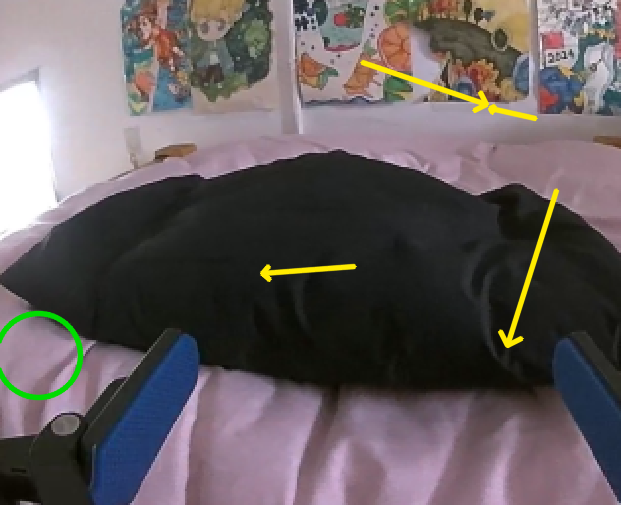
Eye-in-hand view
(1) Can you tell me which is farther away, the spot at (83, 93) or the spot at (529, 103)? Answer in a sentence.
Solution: Comparing the spot at (529, 103) and the spot at (83, 93), the more distant object is the spot at (83, 93).
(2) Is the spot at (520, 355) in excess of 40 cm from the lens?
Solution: Nope
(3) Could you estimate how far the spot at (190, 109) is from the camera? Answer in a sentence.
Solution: The camera sees the spot at (190, 109) at a depth of 106 cm.
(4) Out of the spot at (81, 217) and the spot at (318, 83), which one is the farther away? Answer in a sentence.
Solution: Depth comparison of the spot at (81, 217) and the spot at (318, 83): the farther is the spot at (318, 83).
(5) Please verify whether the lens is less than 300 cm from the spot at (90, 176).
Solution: Yep
